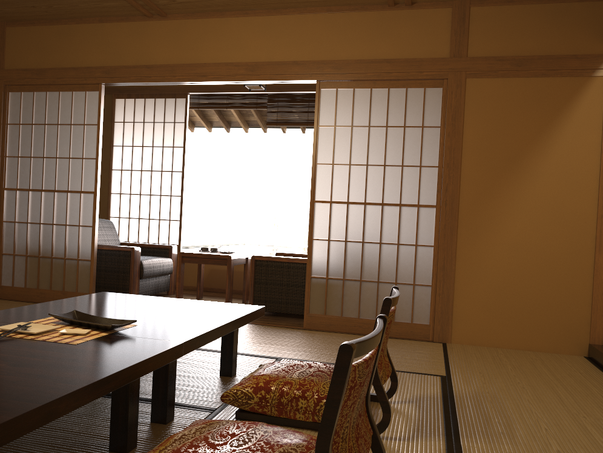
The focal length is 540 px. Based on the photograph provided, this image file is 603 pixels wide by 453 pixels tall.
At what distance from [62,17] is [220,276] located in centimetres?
302

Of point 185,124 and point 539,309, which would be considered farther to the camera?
point 185,124

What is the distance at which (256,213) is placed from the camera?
1246 centimetres

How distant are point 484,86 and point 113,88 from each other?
4461mm

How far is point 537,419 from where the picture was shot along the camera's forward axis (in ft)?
7.79

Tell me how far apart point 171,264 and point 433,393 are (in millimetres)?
3570

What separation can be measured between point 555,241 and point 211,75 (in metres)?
2.91

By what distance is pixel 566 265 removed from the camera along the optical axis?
3758 millimetres

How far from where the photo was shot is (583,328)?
373cm

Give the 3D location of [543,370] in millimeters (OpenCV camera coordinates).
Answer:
(1470, 876, 3254)

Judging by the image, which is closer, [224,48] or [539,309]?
[539,309]

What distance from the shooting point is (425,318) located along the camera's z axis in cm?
669

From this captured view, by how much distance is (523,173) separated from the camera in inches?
151

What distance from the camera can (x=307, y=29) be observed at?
13.8ft

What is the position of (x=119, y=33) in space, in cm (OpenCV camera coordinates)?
(-155, -164, 460)

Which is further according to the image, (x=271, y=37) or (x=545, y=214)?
(x=271, y=37)

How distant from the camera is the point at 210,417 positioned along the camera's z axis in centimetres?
218

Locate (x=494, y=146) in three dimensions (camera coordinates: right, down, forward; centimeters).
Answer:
(139, -58, 388)

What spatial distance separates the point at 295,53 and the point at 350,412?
344 centimetres

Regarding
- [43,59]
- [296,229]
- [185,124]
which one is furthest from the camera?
[296,229]

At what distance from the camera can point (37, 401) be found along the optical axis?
1.25 meters

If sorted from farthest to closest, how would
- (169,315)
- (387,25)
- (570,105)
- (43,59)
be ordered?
(43,59), (387,25), (570,105), (169,315)

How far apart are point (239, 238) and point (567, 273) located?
9.39 metres
